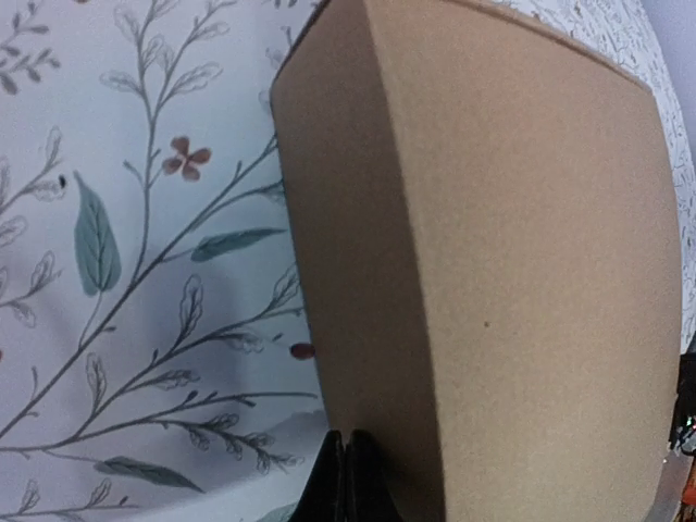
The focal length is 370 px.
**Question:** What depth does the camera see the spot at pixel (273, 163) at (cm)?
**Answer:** roughly 11 centimetres

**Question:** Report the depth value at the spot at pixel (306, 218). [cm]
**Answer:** roughly 10 centimetres

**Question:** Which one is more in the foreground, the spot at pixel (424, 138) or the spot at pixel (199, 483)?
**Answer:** the spot at pixel (424, 138)

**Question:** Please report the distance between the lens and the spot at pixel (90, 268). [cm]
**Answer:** roughly 9 centimetres

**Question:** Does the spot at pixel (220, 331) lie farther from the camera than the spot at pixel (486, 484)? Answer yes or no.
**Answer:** yes

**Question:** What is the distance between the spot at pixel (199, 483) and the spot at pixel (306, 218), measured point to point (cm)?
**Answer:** roughly 9 centimetres

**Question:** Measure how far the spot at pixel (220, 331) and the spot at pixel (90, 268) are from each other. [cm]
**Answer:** roughly 4 centimetres

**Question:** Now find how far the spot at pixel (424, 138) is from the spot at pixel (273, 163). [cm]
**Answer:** roughly 6 centimetres

